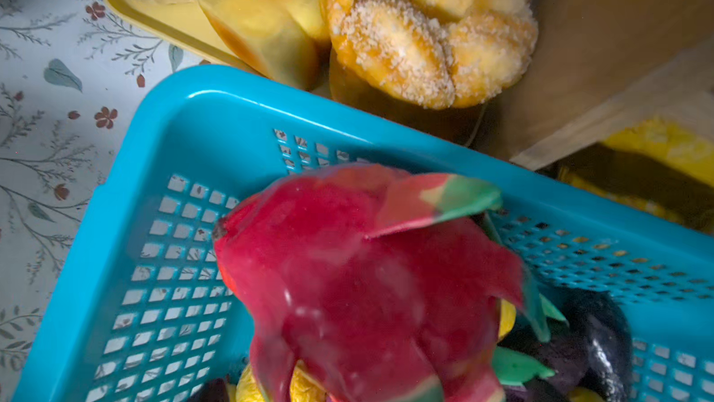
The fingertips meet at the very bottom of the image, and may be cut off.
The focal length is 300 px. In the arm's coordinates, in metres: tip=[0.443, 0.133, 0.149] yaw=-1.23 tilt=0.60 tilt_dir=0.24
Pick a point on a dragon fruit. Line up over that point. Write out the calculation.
Dragon fruit: at (365, 297)
Where the gripper would land: (376, 396)
Gap right in the picture ≈ -0.004 m
Gap up in the picture ≈ 0.029 m
Picture right, in the arm's axes = (cos(yaw), sin(yaw)) = (cos(-1.23), sin(-1.23)) = (0.334, -0.942)
Picture up, in the arm's axes = (-sin(yaw), cos(yaw)) = (0.942, 0.334)
Move = gap right · picture right + gap up · picture up = -0.004 · (0.334, -0.942) + 0.029 · (0.942, 0.334) = (0.026, 0.013) m
New position = tip + move = (0.443, 0.133) + (0.026, 0.013) = (0.469, 0.146) m
Length of the move = √(0.026² + 0.013²) = 0.029 m
Lined up to begin with (within 0.02 m)? 0.029 ≥ 0.02, so no
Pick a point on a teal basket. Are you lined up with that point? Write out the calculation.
Teal basket: at (188, 97)
Where the gripper would land: (376, 396)
Gap right in the picture ≈ -0.079 m
Gap up in the picture ≈ 0.106 m
Picture right, in the arm's axes = (cos(yaw), sin(yaw)) = (cos(-1.23), sin(-1.23)) = (0.334, -0.942)
Picture up, in the arm's axes = (-sin(yaw), cos(yaw)) = (0.942, 0.334)
Move = gap right · picture right + gap up · picture up = -0.079 · (0.334, -0.942) + 0.106 · (0.942, 0.334) = (0.073, 0.110) m
New position = tip + move = (0.443, 0.133) + (0.073, 0.110) = (0.516, 0.243) m
Length of the move = √(0.073² + 0.110²) = 0.132 m
Lined up (within 0.02 m)? 0.132 ≥ 0.02, so no
